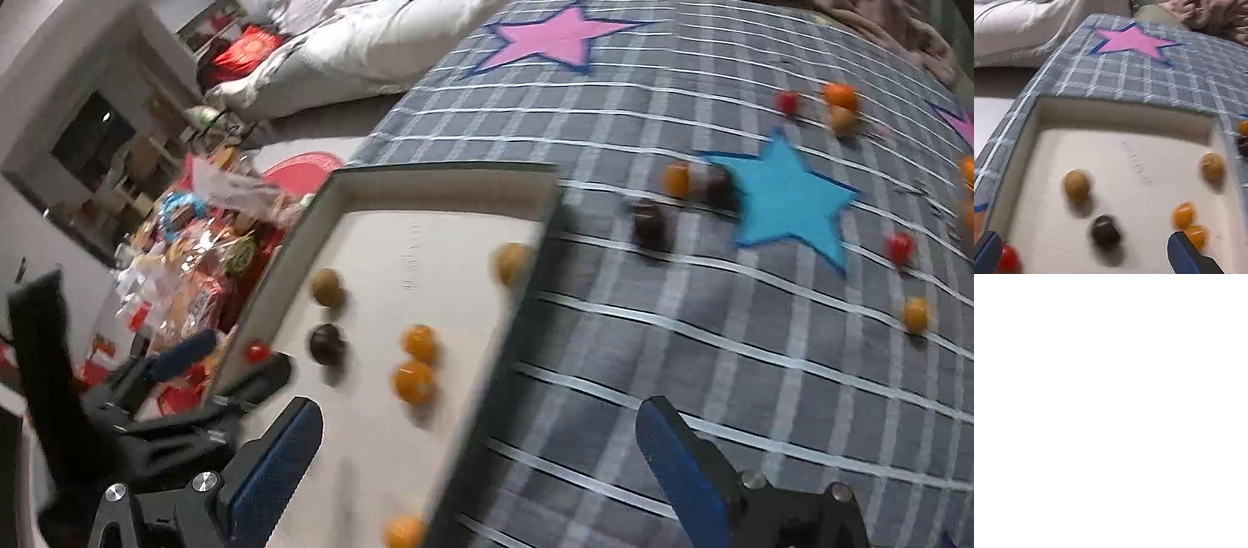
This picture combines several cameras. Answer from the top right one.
From the lens, the dark plum at (1105, 231) is about 15.9cm away.
A grasp on the dark plum at (1105, 231) requires a jaw opening of about 2.0cm.
The estimated depth of the tray at (1119, 110) from the camera is 24.2cm.
